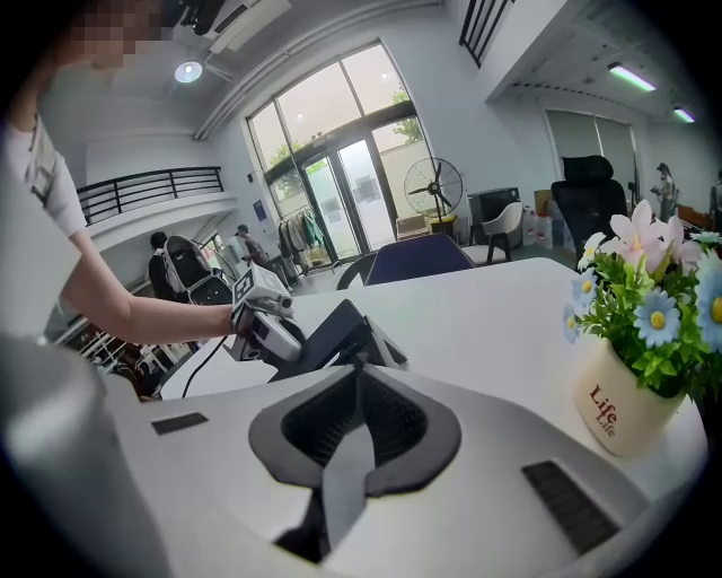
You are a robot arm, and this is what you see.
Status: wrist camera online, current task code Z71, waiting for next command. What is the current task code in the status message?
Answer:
Z71
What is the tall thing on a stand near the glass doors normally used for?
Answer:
Moving air to cool people
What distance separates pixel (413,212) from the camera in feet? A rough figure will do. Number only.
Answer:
10
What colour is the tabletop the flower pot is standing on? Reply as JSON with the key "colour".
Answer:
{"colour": "white"}
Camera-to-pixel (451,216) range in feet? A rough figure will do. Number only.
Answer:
8
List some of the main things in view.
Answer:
Gripper, table, potted flowers, standing fan, chairs, glass doors, people
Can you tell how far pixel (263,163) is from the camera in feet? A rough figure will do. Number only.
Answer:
10
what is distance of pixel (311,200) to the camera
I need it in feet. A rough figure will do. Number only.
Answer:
11
